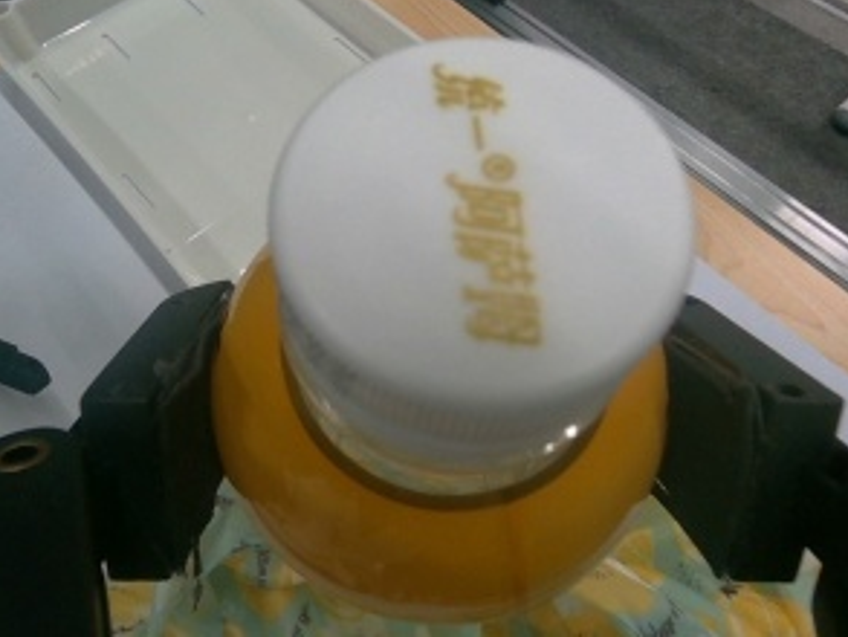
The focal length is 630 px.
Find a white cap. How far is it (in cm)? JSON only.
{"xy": [481, 212], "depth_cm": 5.0}
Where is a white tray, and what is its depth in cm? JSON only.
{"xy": [175, 50], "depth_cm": 43.8}
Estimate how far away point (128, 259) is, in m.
0.367
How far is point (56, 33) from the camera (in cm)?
44.2
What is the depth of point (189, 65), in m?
0.431
